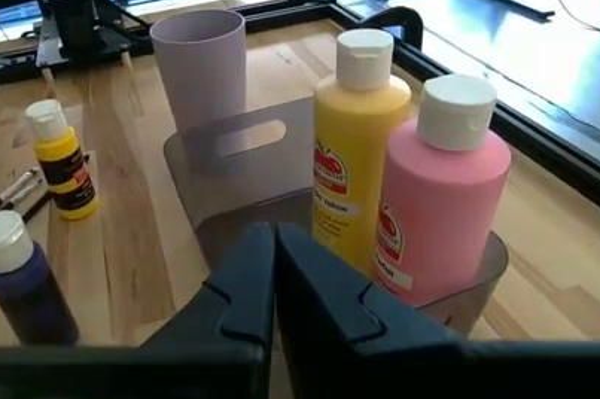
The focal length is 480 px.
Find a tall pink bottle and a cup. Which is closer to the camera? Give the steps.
Tall pink bottle: at (447, 155), depth ≈ 19.1 cm
Cup: at (188, 67), depth ≈ 36.9 cm
Comparison: 19.1 < 36.9
Answer: tall pink bottle
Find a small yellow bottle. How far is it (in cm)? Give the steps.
Position in the image: (60, 154)
Opposite edges: (41, 102), (81, 217)
Span in pixels = √((81 − 41)² + (217 − 102)²) = 122 px
Real span ≈ 10.0 cm
Depth = focal length × real span ÷ span in pixels = 480 × 10.0 ÷ 122 = 39.3 cm
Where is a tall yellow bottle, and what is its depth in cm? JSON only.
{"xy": [364, 97], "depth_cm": 23.7}
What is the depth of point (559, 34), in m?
2.585
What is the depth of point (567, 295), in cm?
29.9
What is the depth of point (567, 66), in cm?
231.1
